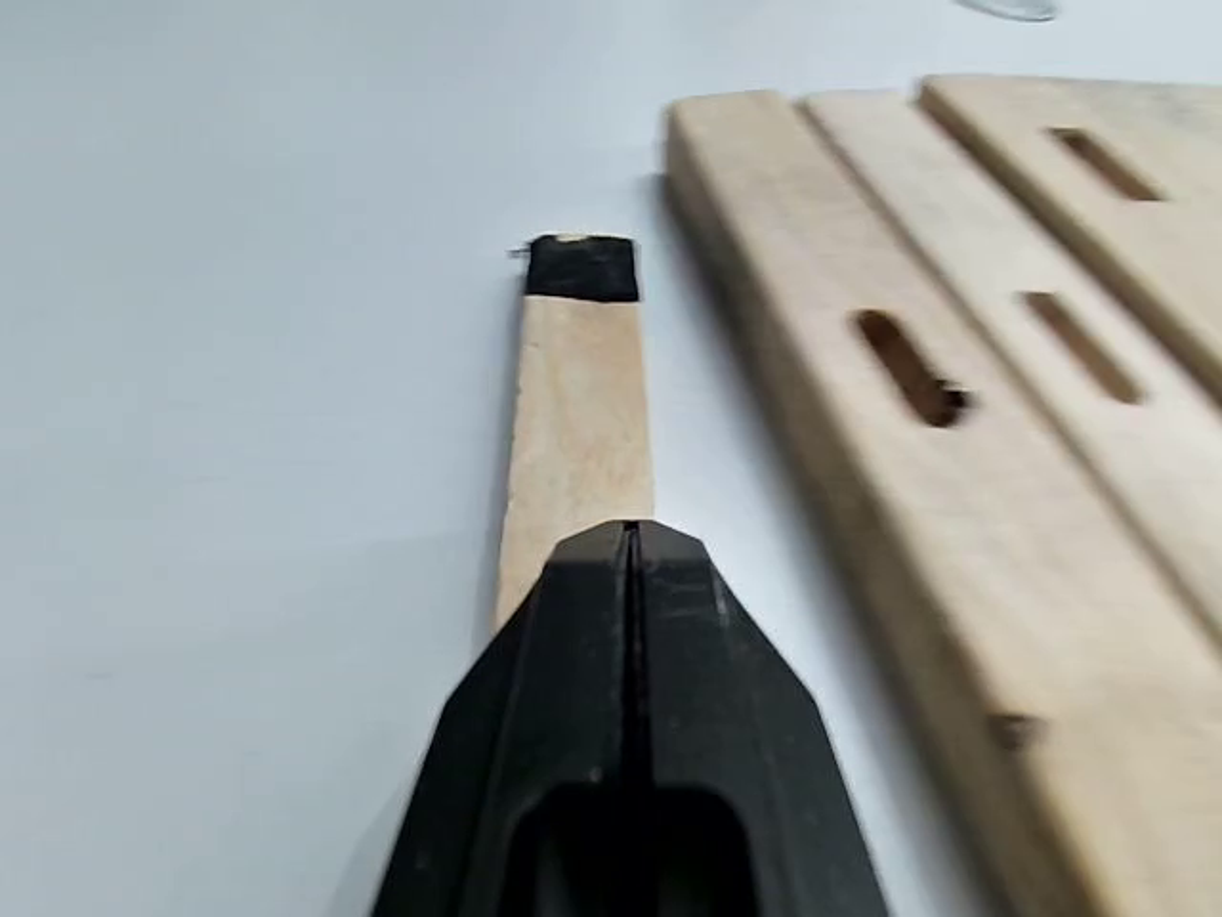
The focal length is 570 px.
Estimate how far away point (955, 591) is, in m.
0.083
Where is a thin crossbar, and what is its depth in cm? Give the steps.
Location: (571, 409)
Edges: (512, 430), (650, 439)
Apparent size = √((650 − 512)² + (439 − 430)²) = 138 px
Physical size ≈ 2.6 cm
Depth = focal length × physical size / apparent size = 570 × 2.6 / 138 = 10.7 cm
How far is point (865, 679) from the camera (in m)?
0.094
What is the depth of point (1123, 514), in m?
0.092
